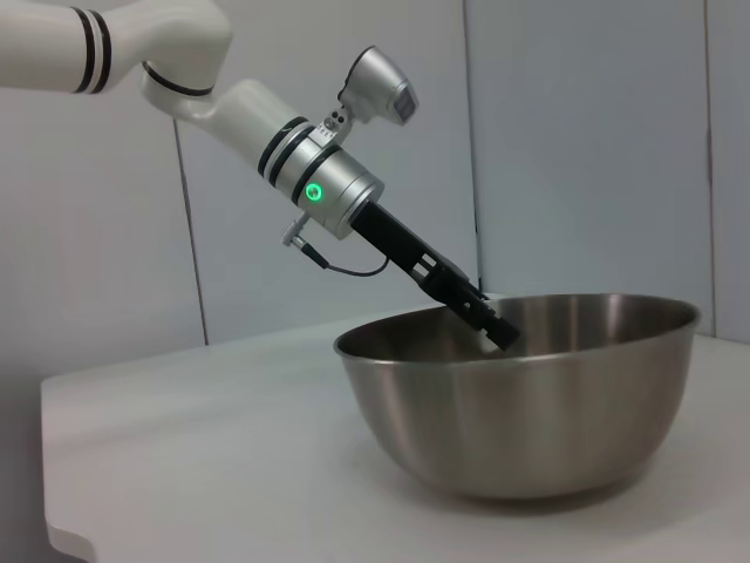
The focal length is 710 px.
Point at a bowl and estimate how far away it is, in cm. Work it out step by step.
Location: (527, 411)
Edges: (360, 408), (683, 387)
Size in the image = sqrt((683 - 360)^2 + (408 - 387)^2) = 324 px
Actual size: about 17.8 cm
Distance = focal length * actual size / size in the image = 710 * 17.8 / 324 = 39.0 cm
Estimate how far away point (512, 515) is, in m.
0.400
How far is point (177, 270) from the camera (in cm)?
83.6
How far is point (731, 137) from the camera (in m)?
0.636
